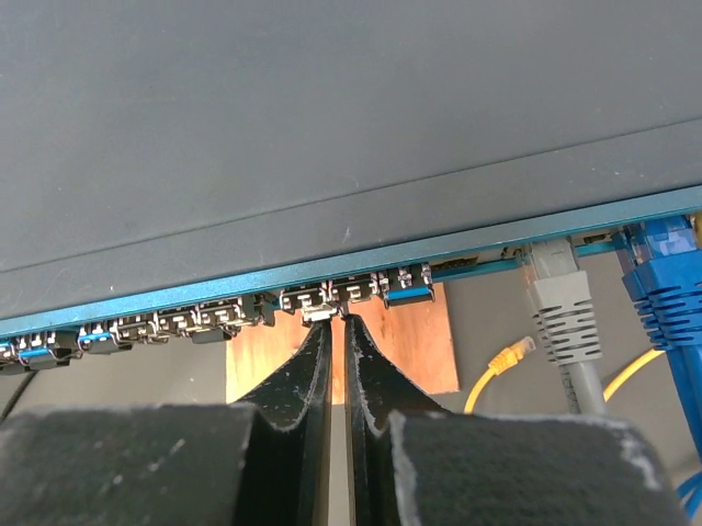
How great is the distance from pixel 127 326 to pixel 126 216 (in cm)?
3.3

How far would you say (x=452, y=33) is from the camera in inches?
4.69

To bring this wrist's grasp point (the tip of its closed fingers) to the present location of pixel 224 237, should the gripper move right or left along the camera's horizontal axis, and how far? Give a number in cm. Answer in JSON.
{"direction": "left", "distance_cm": 3.2}

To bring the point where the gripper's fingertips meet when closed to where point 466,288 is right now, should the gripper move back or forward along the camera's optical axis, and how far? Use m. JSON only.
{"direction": "forward", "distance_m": 0.244}

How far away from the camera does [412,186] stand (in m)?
0.111

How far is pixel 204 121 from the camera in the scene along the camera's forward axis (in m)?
0.132

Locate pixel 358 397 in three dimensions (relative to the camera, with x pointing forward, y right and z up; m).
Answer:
(0.081, 0.001, -0.025)

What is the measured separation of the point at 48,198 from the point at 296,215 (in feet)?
0.291

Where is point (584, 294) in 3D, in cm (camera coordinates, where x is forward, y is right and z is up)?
(10.6, 5.8, -0.7)

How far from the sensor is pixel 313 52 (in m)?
0.129

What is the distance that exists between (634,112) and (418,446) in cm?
10.7

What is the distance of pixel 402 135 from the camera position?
0.115 meters

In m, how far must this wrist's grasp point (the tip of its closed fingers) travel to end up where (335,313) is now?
0.021

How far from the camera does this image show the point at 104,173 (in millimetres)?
137

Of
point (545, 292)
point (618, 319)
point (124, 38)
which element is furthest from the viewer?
point (618, 319)

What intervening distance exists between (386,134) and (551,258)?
54 millimetres

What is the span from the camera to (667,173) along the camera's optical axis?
9.7 centimetres

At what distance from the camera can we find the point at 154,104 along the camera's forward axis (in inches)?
5.48

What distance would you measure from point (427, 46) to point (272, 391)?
0.330 feet

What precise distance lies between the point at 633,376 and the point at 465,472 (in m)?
0.380

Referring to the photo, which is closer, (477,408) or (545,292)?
(545,292)

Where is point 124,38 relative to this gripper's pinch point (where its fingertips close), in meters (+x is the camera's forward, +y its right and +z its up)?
(0.001, -0.076, 0.101)

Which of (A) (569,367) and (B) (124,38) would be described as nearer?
(A) (569,367)

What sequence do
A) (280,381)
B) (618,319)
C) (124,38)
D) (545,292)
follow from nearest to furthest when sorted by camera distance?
1. (280,381)
2. (545,292)
3. (124,38)
4. (618,319)

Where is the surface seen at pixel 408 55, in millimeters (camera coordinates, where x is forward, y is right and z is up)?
(121, 16, 60)

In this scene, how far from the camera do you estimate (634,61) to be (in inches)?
4.14

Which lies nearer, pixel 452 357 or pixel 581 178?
pixel 581 178
